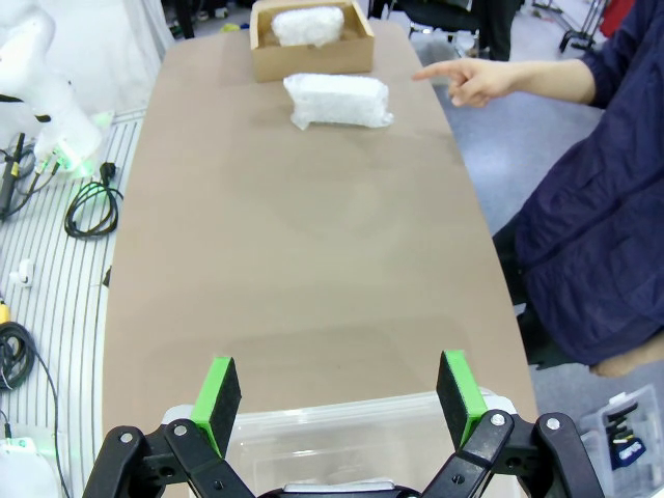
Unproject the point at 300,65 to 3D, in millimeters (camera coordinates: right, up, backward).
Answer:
(-66, 384, -695)

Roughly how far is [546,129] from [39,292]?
2.501 m

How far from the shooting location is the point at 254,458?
1.368 feet

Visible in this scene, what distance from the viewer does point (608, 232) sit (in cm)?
43.6

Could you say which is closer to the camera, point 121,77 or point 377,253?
point 377,253

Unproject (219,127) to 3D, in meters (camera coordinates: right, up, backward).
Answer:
(-0.212, 0.242, -0.659)

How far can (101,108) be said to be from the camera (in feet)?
5.677

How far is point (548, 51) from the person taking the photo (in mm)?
2491

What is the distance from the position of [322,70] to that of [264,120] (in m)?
0.173

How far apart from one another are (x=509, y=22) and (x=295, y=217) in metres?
2.209

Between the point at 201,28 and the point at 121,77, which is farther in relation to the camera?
the point at 201,28

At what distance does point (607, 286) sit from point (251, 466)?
0.550 m

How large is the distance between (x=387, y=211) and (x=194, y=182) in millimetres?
322

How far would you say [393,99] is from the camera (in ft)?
2.277

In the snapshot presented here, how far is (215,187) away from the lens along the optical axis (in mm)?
595

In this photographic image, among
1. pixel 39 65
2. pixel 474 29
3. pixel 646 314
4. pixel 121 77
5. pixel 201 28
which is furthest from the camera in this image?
pixel 201 28

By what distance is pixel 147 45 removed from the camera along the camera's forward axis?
164.8cm

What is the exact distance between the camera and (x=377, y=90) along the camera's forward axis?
591 mm

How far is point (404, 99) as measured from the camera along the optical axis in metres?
0.696

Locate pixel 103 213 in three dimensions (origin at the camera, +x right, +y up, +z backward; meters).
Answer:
(-0.511, 0.097, -0.731)

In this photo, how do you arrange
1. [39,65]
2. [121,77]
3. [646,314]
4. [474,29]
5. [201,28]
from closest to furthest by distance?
1. [646,314]
2. [39,65]
3. [121,77]
4. [474,29]
5. [201,28]

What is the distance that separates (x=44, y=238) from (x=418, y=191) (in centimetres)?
83.1

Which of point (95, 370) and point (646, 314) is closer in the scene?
point (646, 314)
